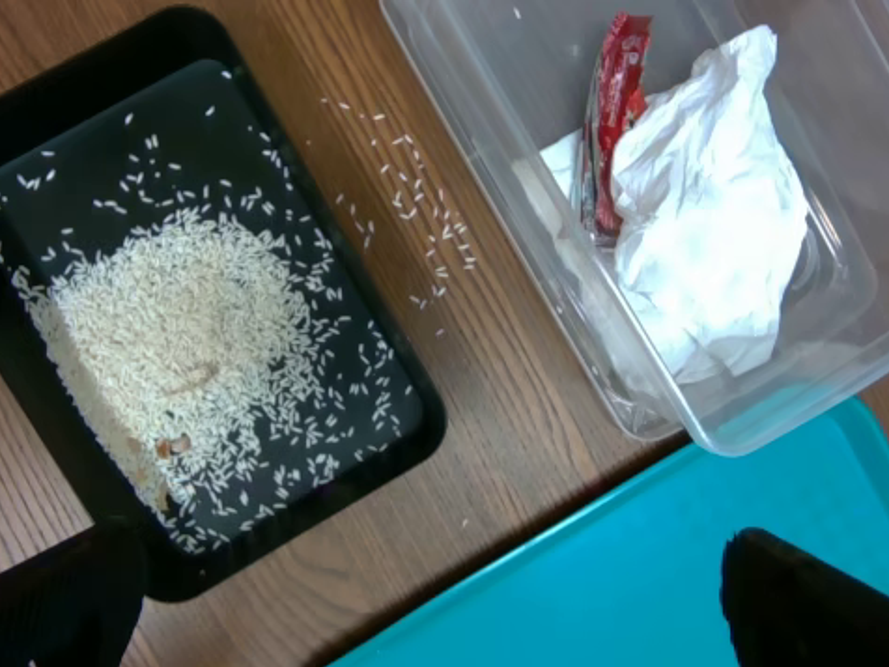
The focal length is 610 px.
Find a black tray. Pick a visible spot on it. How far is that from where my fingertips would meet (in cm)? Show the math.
Where the fingertips would meet: at (432, 554), depth: about 9.5 cm
Black tray: at (38, 120), depth: about 33.0 cm
Forward = object depth - fingertip depth = 33.0 - 9.5 = 23.5 cm
Right of the fingertips: about -21.9 cm
Down from the fingertips: about -15.4 cm
Distance = sqrt(forward^2 + right^2 + down^2) = sqrt(23.5^2 + (-21.9)^2 + (-15.4)^2) = 35.6 cm
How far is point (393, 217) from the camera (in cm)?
35.8
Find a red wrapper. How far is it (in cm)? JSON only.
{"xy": [615, 99], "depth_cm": 34.2}
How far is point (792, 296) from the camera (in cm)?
37.9
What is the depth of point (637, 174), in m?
0.33
